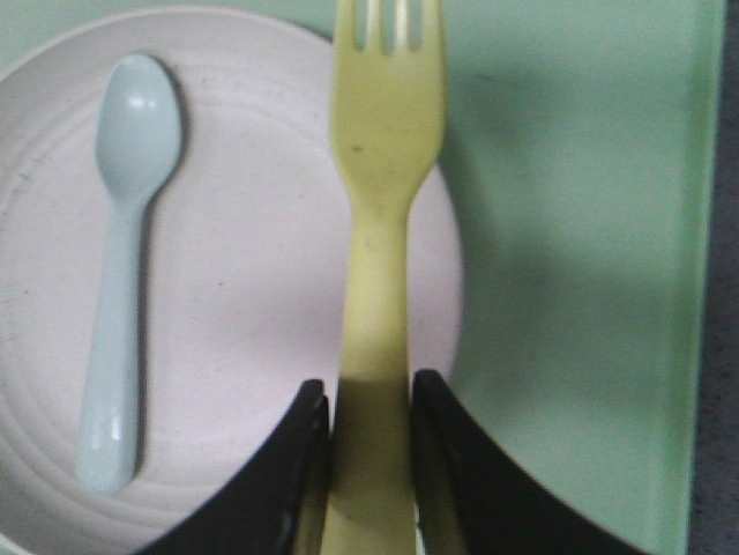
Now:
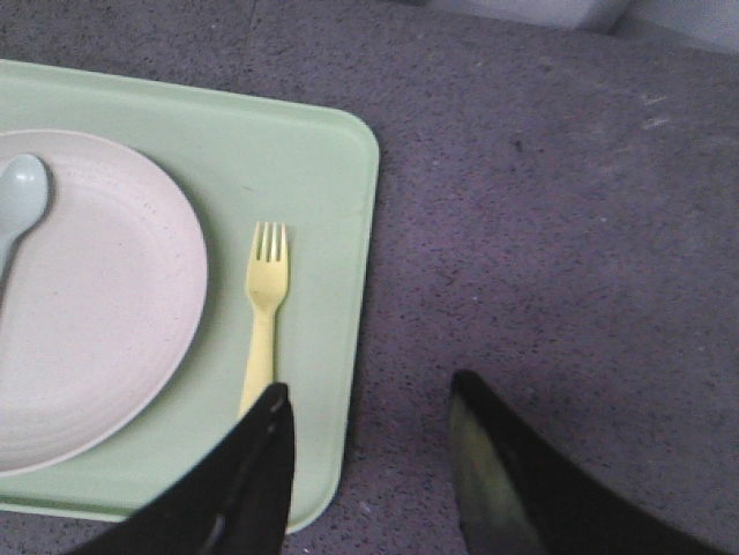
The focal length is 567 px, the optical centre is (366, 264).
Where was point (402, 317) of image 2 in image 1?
out of view
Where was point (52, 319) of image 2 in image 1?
[224, 325]
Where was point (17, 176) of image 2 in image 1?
[129, 94]
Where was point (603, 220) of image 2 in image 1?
out of view
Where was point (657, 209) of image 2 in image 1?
out of view
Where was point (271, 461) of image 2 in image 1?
on the gripper
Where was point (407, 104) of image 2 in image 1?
out of view
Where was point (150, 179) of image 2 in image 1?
hidden
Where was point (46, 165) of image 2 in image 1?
[169, 71]
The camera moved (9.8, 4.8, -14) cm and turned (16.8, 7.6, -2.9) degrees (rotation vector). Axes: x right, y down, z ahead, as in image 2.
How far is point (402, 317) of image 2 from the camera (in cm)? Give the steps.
Match in image 1: out of view, so can't triangulate
Estimated depth: about 35.6 cm
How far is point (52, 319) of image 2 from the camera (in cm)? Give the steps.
Match in image 1: (224, 325)
Lens distortion: small
With the camera's turn undone = (224, 325) rotated by (-16.8, -7.6, 2.9) degrees = (117, 501)
Shift in y = 501 - 319 = 182 px
Pixels from centre = 501 - 264 = 237 px
Depth = (focal length * move down - pixels from centre * move ahead) / shift = (567 * 4.8 - 237 * (-14)) / 182 = (2721.6 - (-3318)) / 182 = 6039.6 / 182 = 33.2 cm
